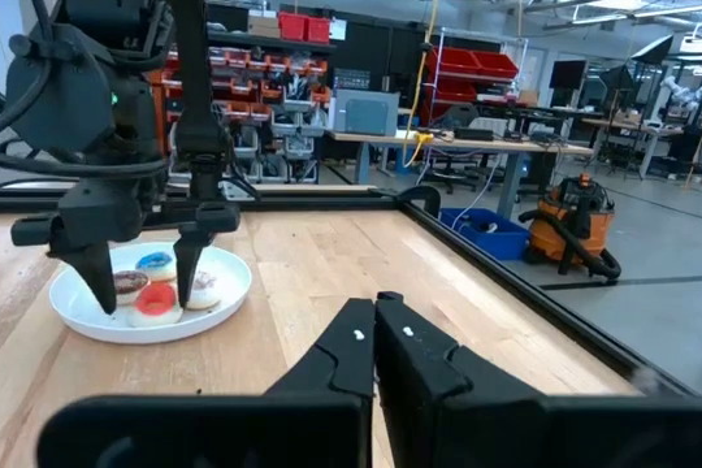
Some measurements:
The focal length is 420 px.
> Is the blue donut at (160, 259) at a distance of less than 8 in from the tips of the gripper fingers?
Nope.
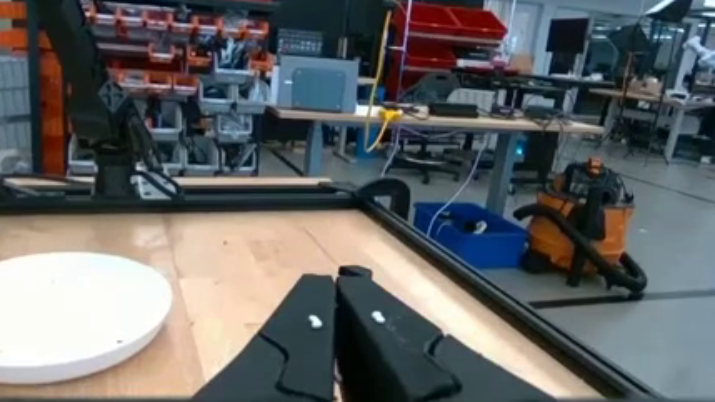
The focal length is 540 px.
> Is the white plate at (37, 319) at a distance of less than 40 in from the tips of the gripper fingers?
Yep.
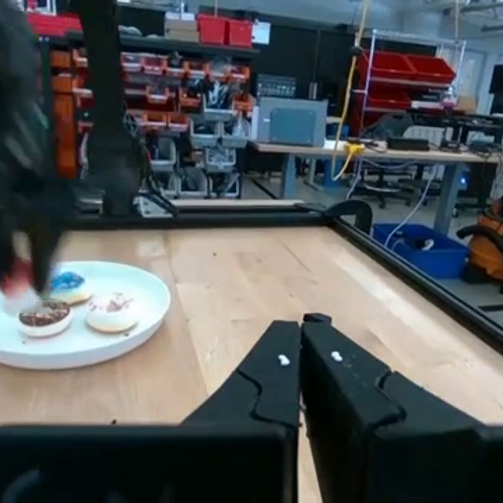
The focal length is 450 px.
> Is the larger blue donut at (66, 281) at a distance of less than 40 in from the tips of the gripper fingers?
Yep.
